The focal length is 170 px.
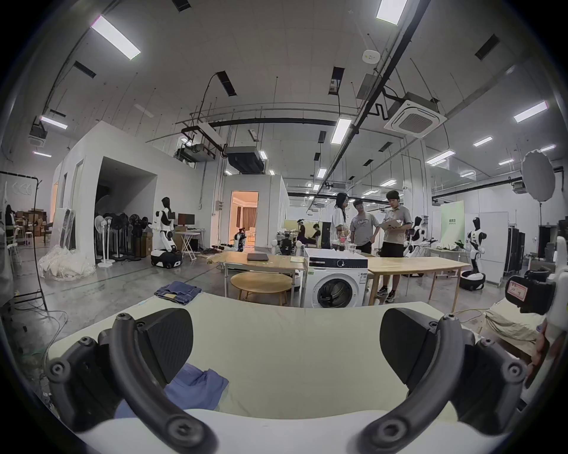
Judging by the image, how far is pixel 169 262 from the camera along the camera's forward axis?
299.6cm

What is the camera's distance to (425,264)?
1557 mm

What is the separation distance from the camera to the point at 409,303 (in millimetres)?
982

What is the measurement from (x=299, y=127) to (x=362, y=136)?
9.202ft

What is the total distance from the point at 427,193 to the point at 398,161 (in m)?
2.050

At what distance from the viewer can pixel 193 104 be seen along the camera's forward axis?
4.357m

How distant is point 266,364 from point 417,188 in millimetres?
7497

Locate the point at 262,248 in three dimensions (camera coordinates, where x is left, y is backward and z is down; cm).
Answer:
(84.0, -630.3, 78.2)

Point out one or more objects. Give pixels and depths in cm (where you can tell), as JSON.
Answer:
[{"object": "crumpled light-blue garment", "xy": [196, 390]}, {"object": "round low table", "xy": [261, 284], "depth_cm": 183.5}, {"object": "pale green table", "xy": [292, 353], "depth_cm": 58.2}]

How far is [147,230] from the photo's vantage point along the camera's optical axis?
147.89 inches

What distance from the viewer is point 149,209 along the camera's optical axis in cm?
383.9

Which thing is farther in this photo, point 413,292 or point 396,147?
point 396,147

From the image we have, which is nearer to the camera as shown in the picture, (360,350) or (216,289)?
(360,350)

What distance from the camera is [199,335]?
604mm

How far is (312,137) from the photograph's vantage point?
22.901ft

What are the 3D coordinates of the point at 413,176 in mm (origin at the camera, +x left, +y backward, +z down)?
(-5218, -5299, -2083)

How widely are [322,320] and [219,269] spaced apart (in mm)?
3371

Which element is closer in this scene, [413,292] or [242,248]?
[413,292]
